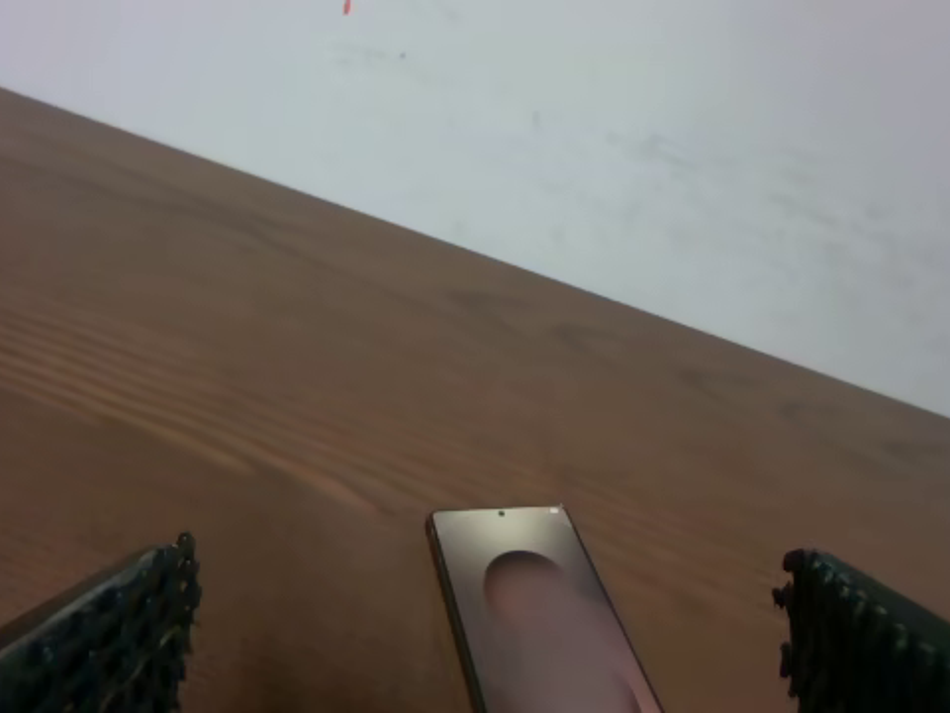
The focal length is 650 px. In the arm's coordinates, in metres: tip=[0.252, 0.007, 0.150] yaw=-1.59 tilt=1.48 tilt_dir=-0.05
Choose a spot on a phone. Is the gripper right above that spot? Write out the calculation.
Phone: pixel (547, 654)
Going straight down, the gripper lands: below the image
Offset right in the image ≈ 0.069 m
Offset up in the image ≈ 0.100 m
Image right, in the arm's axes = (cos(yaw), sin(yaw)) = (cos(-1.59), sin(-1.59)) = (-0.019, -1.000)
Image up, in the arm's axes = (-sin(yaw), cos(yaw)) = (1.000, -0.019)
Move = offset right · image right + offset up · image up = 0.069 · (-0.019, -1.000) + 0.100 · (1.000, -0.019) = (0.099, -0.071) m
Goal = tip + move = (0.252, 0.007) + (0.099, -0.071) = (0.351, -0.064) m
Length of the move = √(0.099² + (-0.071)²) = 0.122 m
Lined up (within 0.02 m)? 0.122 ≥ 0.02, so no
